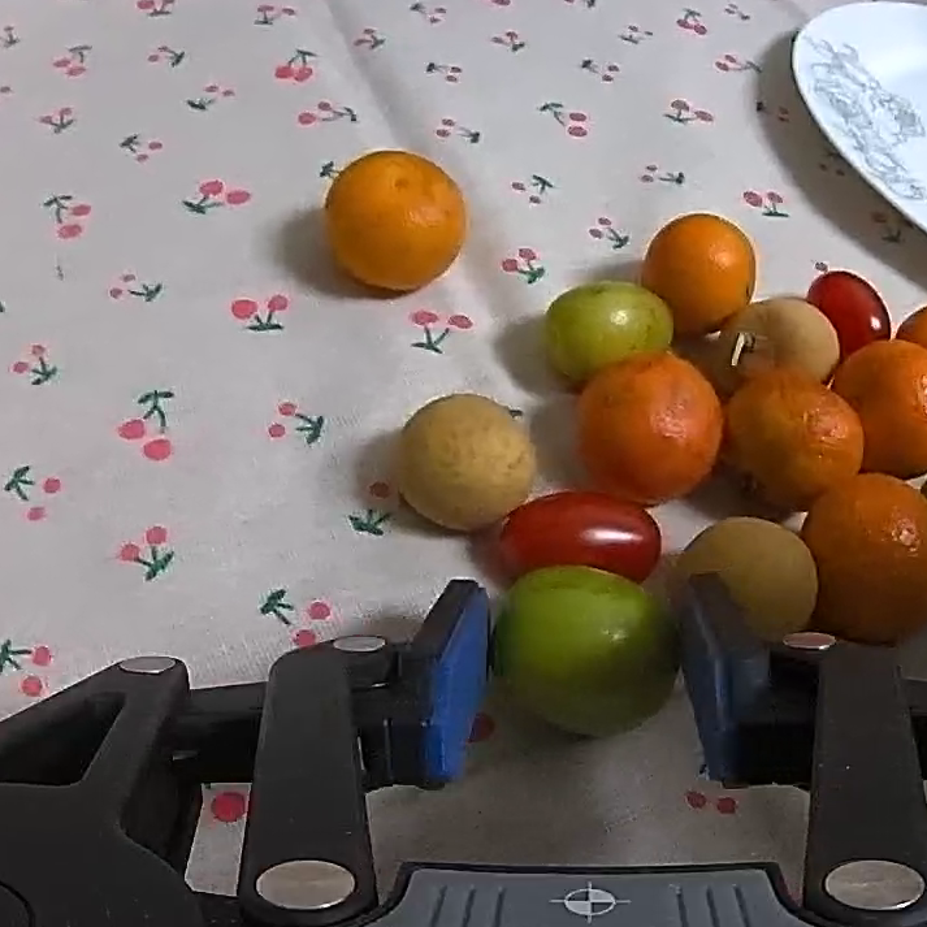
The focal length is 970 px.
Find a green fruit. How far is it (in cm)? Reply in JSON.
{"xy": [587, 646], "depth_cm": 15.5}
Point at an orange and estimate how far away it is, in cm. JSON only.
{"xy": [875, 540], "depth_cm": 17.8}
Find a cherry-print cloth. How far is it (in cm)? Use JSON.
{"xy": [30, 393], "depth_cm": 19.3}
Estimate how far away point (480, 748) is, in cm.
16.5
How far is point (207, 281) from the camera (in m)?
0.228
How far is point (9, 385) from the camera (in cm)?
19.3
